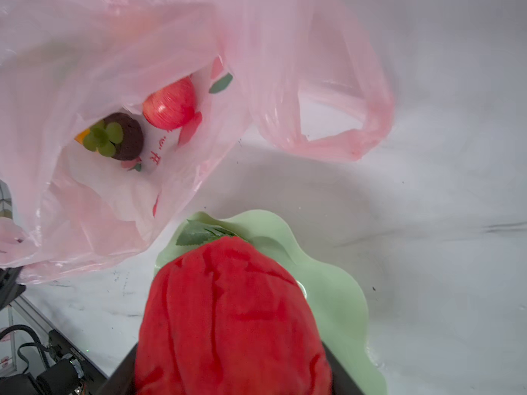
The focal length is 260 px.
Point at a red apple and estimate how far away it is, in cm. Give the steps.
Location: (168, 108)
Opposite edges: (146, 119), (195, 95)
Size in pixels = √((195 - 146)² + (119 - 95)²) = 55 px
Actual size ≈ 5.5 cm
Depth = focal length × actual size / size in pixels = 260 × 5.5 / 55 = 26.0 cm
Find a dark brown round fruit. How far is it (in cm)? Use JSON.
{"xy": [130, 146], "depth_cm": 31.5}
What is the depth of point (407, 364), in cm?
22.6
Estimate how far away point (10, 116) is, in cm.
20.7
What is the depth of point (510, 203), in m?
0.176
